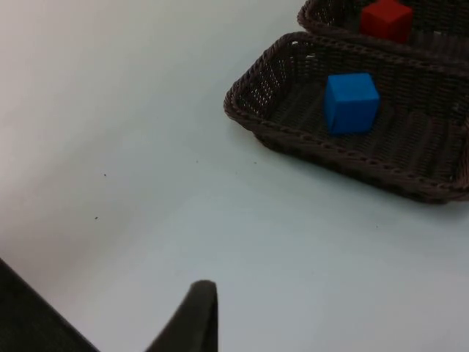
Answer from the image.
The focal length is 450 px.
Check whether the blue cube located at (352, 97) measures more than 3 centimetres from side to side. Yes.
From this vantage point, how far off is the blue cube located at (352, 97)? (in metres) Around 0.511 metres.
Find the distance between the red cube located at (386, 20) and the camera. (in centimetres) Around 60.6 centimetres.
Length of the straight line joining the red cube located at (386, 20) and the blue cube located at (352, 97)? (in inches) Around 6.7 inches.
